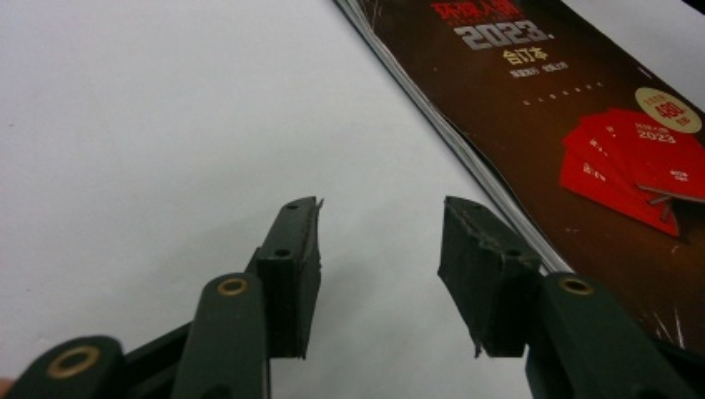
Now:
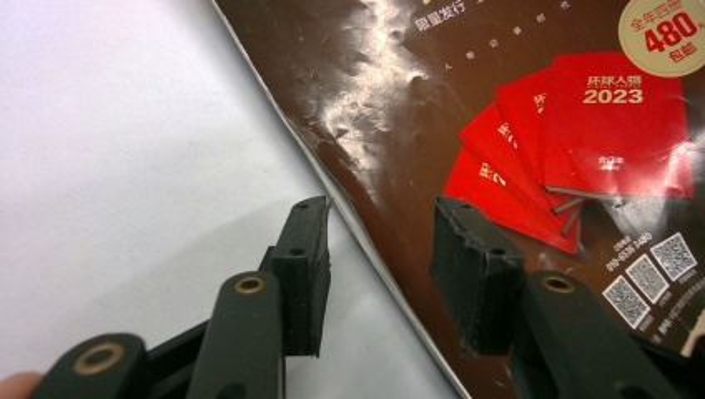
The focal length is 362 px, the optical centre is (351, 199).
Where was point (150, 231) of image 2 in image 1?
[337, 185]
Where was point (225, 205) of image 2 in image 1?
[385, 171]
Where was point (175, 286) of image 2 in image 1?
[360, 224]
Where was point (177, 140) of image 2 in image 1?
[344, 122]
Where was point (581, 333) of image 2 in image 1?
on the gripper
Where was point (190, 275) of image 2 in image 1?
[369, 218]
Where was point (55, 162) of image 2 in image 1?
[266, 132]
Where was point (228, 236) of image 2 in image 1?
[391, 194]
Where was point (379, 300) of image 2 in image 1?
hidden
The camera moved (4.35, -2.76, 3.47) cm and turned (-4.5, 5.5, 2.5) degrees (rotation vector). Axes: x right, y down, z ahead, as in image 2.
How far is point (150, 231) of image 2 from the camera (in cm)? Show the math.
In image 1: (337, 185)
Lens distortion: small
Corrected for the turn = (337, 185) rotated by (4.5, -5.5, -2.5) degrees = (301, 158)
Disparity in x = 301 − 150 = 151 px
Pixels from centre = 301 − 351 = -50 px
Depth = (focal length × move right − pixels from centre × move ahead) / disparity = (362 × 4.35 − (-50) × 3.47) / 151 = (1574.7 − (-173.5)) / 151 = 1748.2 / 151 = 11.6 cm
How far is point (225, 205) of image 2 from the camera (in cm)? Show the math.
In image 1: (385, 171)
Lens distortion: small
Corrected for the turn = (385, 171) rotated by (4.5, -5.5, -2.5) degrees = (348, 142)
Disparity in x = 348 − 225 = 123 px
Pixels from centre = 348 − 351 = -3 px
Depth = (focal length × move right − pixels from centre × move ahead) / disparity = (362 × 4.35 − (-3) × 3.47) / 123 = (1574.7 − (-10.41)) / 123 = 1585.11 / 123 = 12.9 cm
